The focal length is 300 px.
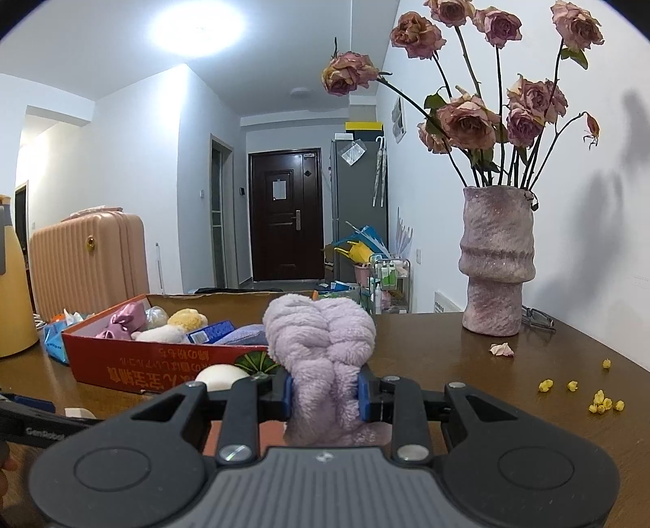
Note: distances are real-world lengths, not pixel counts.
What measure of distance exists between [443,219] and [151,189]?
8.560 feet

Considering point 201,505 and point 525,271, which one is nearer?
point 201,505

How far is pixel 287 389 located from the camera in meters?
0.110

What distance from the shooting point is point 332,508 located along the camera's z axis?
4.4 centimetres

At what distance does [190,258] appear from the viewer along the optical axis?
2862mm

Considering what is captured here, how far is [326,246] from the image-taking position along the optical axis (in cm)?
434.3

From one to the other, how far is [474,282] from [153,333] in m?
0.495

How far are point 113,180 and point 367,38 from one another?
2833mm

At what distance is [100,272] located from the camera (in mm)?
455

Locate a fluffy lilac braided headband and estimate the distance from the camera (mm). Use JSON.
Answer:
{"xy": [321, 349], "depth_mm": 134}

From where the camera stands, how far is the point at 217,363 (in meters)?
0.271

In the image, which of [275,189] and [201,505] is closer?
[201,505]

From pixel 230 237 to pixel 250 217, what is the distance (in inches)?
33.83

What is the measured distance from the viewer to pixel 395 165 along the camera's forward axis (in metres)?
2.385

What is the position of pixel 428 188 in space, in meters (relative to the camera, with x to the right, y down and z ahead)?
(0.556, -0.561, 1.503)

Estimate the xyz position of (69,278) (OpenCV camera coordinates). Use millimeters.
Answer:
(-528, -29, 457)

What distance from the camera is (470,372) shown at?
33.6 centimetres
